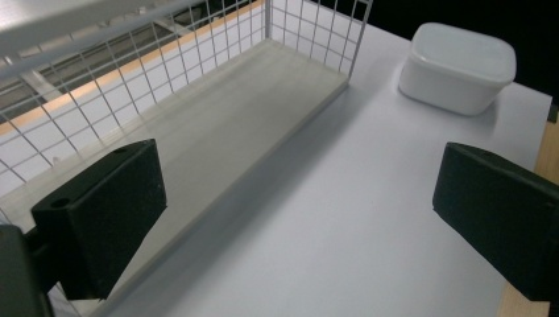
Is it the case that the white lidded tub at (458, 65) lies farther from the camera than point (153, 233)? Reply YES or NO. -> YES.
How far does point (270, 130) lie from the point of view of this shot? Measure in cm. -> 33.0 centimetres.
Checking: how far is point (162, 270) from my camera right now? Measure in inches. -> 9.6 inches.
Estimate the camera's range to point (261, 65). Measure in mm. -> 406 millimetres.
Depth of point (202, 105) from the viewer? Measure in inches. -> 13.8 inches.
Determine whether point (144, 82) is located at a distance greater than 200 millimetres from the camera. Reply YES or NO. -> YES.
